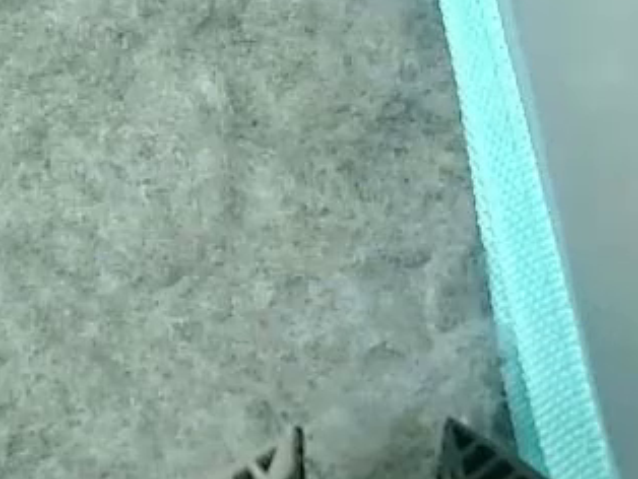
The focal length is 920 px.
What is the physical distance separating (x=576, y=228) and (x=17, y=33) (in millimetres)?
116

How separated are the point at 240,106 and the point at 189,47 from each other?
1.7 cm

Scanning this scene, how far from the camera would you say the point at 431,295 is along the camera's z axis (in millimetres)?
156

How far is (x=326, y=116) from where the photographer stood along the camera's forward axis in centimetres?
17.3

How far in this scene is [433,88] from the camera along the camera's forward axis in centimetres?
17.0

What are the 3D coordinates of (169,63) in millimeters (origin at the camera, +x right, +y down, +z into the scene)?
(-28, -33, 182)

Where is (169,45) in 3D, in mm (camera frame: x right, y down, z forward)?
(-29, -37, 184)

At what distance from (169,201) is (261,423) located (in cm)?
4.6

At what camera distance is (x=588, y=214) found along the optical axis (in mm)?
156

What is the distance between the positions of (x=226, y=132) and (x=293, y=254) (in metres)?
0.028

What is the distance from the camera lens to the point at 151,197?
174 mm

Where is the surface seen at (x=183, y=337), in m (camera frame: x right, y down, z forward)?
(-0.024, 0.017, 0.163)

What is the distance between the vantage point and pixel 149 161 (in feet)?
0.579

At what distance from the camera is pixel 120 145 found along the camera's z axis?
0.179m

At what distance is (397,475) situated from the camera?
14.7 cm

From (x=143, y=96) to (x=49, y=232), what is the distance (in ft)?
0.102

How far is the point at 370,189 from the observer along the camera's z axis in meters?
0.166

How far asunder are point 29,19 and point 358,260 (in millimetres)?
85
